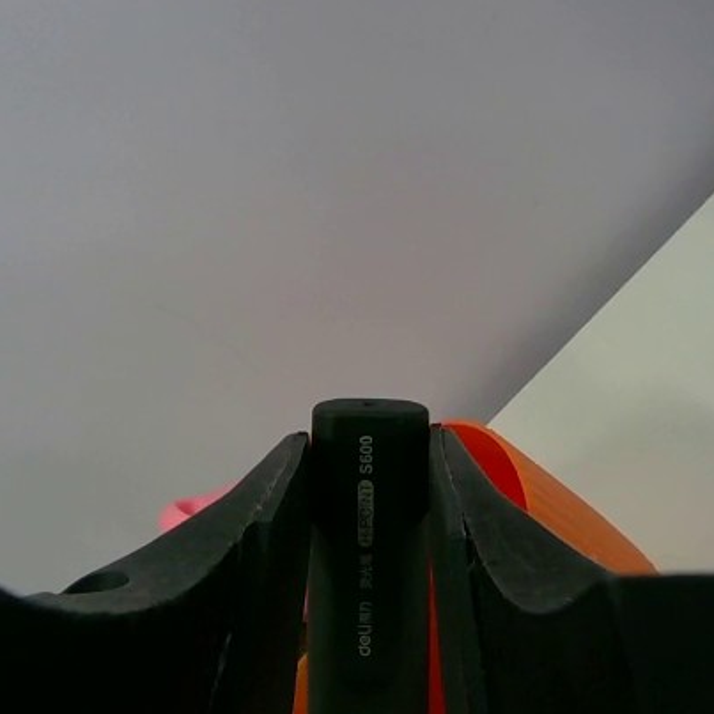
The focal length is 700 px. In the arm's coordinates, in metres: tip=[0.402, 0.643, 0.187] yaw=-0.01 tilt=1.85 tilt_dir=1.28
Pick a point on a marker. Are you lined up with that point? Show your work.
Marker: at (367, 582)
Going straight down, the gripper lands at: (371, 446)
Offset right in the image ≈ -0.007 m
Offset up in the image ≈ -0.029 m
Image right, in the arm's axes = (cos(yaw), sin(yaw)) = (cos(-0.01), sin(-0.01)) = (1.000, -0.010)
Image up, in the arm's axes = (-sin(yaw), cos(yaw)) = (0.010, 1.000)
Move = offset right × image right + offset up × image up = -0.007 × (1.000, -0.010) + (-0.029) × (0.010, 1.000) = (-0.007, -0.029) m
New position = tip + move = (0.402, 0.643) + (-0.007, -0.029) = (0.395, 0.614) m
Distance to move = √((-0.007)² + (-0.029)²) = 0.030 m
Lined up (within 0.02 m)? 0.030 ≥ 0.02, so no
